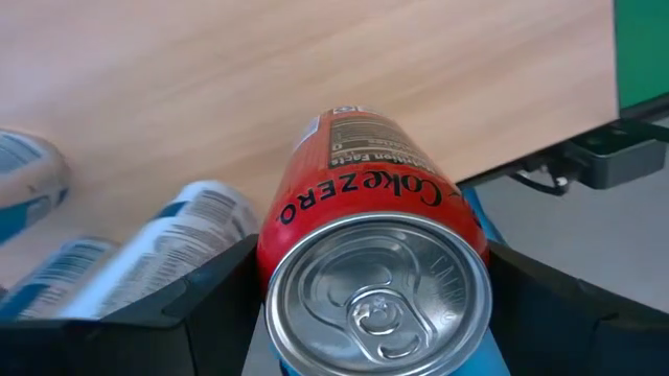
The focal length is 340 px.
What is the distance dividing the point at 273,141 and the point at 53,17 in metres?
0.12

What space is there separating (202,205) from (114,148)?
0.226 ft

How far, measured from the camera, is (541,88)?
195 millimetres

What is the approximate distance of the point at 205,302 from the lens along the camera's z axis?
0.212ft

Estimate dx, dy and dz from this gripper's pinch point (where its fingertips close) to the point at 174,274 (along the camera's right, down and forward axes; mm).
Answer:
(-72, 12, 17)

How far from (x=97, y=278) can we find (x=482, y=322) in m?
0.13

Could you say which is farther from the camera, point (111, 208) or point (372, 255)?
point (111, 208)

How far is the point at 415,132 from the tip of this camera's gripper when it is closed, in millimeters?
112

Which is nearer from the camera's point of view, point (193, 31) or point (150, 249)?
point (150, 249)

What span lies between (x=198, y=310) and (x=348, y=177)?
1.74 inches

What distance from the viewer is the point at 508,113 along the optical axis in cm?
20.0

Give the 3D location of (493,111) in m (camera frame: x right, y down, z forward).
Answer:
(0.092, -0.047, 0.198)

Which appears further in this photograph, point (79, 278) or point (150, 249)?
point (79, 278)

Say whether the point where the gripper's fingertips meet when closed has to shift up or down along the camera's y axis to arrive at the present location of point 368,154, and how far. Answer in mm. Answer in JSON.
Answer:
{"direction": "up", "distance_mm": 29}

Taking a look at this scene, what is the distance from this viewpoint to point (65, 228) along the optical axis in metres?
0.21

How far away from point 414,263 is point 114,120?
0.592ft

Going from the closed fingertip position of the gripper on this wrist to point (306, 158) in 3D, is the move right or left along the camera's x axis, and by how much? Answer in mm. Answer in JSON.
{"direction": "left", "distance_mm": 20}

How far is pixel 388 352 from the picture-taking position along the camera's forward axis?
0.09 meters

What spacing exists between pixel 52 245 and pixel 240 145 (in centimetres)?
14.0

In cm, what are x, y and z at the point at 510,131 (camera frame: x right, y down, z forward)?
(10.6, -3.7, 20.5)

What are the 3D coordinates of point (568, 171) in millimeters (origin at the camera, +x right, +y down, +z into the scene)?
(159, -13, 232)

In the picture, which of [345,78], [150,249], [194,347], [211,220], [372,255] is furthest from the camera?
[345,78]

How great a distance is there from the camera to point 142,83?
0.578 ft

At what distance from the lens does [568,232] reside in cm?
31.9

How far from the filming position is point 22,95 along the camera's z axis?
0.17 metres

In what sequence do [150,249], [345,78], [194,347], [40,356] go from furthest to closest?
[345,78], [150,249], [194,347], [40,356]

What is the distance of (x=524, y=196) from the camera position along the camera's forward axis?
11.57 inches
